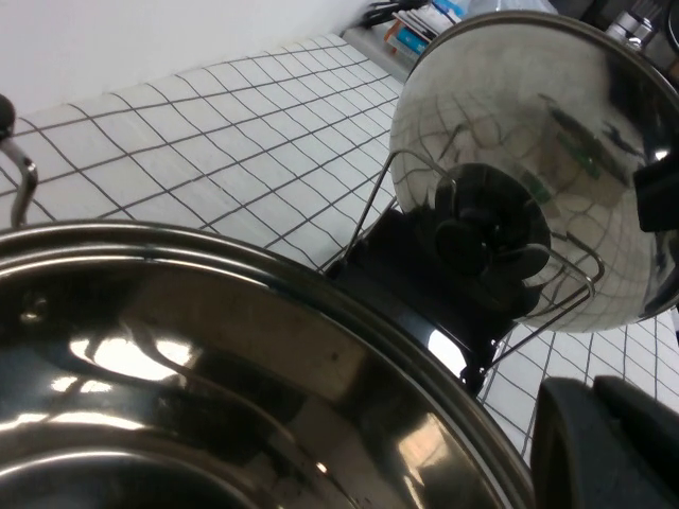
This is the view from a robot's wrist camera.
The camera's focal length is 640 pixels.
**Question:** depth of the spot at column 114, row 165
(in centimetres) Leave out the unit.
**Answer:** 50.2

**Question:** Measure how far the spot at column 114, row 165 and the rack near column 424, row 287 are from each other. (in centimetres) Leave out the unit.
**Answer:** 26.5

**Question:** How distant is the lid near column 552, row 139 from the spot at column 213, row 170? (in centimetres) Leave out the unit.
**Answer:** 31.9

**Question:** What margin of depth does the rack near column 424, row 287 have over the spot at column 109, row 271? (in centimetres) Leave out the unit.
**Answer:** 28.6

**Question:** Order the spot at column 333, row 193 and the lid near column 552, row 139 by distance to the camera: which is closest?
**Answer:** lid near column 552, row 139

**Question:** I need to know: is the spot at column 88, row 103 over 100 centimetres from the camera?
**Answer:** no

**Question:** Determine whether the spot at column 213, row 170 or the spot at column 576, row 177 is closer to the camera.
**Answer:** spot at column 576, row 177

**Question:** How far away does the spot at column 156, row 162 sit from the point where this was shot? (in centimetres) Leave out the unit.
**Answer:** 53.5

